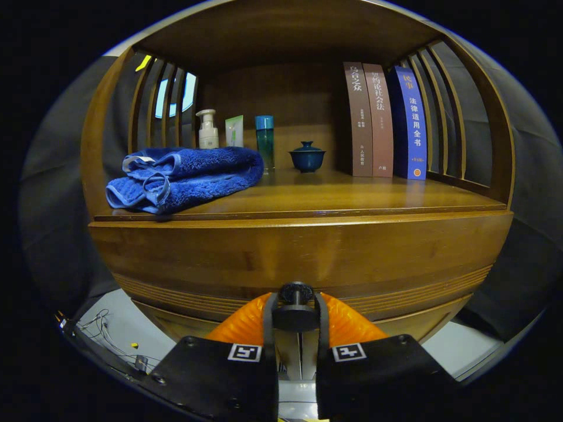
Question: Tell me: pixel (166,217) or the folded towel, which is nearer the camera? Write "missing" for anything that's not in the picture.
Answer: pixel (166,217)

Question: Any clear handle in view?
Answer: no

Question: Locate the countertop and estimate the distance from the camera (millimeters). Write "missing" for anything that's not in the picture.
Answer: (329,196), 168 millimetres

